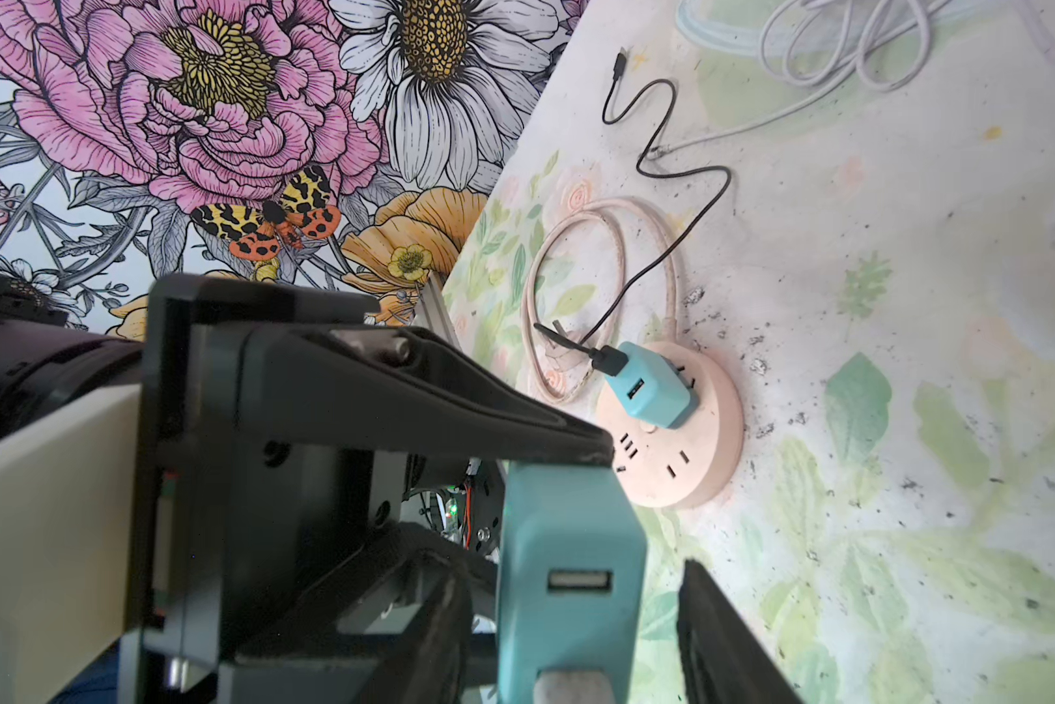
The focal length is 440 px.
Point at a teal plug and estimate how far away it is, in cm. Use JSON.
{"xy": [657, 398], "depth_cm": 23.7}
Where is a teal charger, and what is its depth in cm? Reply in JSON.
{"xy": [574, 539], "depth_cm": 8.0}
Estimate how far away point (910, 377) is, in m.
0.213
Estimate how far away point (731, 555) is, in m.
0.259
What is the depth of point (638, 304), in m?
0.354
